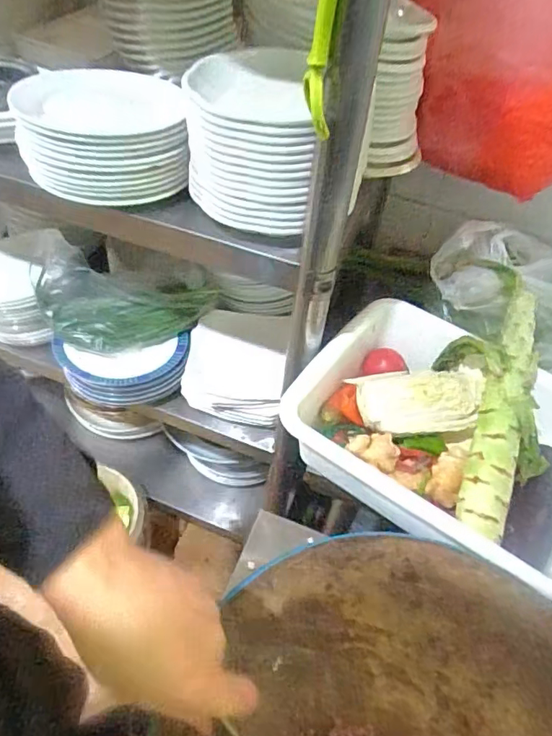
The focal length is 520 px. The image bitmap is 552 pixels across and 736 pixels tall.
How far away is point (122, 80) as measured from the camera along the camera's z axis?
26.63 inches

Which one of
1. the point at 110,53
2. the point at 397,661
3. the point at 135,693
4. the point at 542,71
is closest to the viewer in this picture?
the point at 135,693

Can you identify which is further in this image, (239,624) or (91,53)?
(91,53)

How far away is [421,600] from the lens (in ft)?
1.590

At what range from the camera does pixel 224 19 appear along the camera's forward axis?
2.174ft

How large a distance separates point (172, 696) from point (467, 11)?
2.556 ft

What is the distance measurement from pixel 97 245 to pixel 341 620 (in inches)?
31.01

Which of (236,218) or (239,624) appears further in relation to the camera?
(236,218)

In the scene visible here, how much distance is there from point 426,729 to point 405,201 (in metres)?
0.815

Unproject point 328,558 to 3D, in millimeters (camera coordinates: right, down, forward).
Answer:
(49, 179, 497)

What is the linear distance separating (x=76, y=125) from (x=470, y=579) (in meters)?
0.666

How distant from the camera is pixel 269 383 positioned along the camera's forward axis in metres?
1.052

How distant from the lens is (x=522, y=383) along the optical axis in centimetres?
66.5

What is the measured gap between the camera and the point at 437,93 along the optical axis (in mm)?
737

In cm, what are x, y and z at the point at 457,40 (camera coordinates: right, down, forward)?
(23.9, -43.0, 68.6)

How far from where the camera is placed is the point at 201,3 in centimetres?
61.9

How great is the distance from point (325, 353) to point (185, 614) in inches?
17.38

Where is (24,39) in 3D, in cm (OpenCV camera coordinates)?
(-39.0, -50.9, 78.2)

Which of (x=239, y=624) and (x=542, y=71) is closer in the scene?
(x=239, y=624)

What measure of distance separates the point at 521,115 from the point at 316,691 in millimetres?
687

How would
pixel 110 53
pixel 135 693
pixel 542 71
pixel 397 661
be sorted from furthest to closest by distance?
1. pixel 110 53
2. pixel 542 71
3. pixel 397 661
4. pixel 135 693

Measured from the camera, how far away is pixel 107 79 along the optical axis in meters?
0.672

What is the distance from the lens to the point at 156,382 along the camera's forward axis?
0.927 metres
